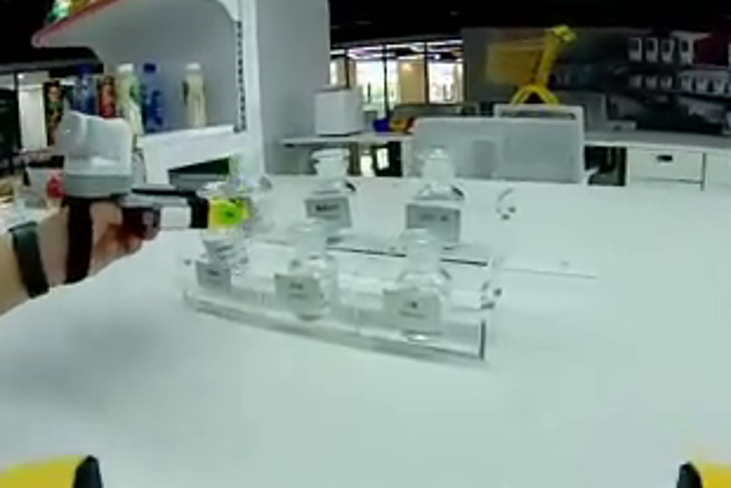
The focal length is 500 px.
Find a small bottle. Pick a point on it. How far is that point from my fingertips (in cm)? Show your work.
Where the fingertips would meet: at (429, 433), depth ≈ 12.8 cm
Small bottle: at (418, 300), depth ≈ 40.5 cm
Forward = object depth − fingertip depth = 40.5 − 12.8 = 27.7 cm
Right of the fingertips ≈ 1.4 cm
Down from the fingertips ≈ 0.2 cm
Total distance = √(forward² + right² + down²) = √(27.7² + 1.4² + 0.2²) = 27.7 cm
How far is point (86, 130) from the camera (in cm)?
36.8
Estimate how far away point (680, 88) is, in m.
4.456
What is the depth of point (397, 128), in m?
3.092
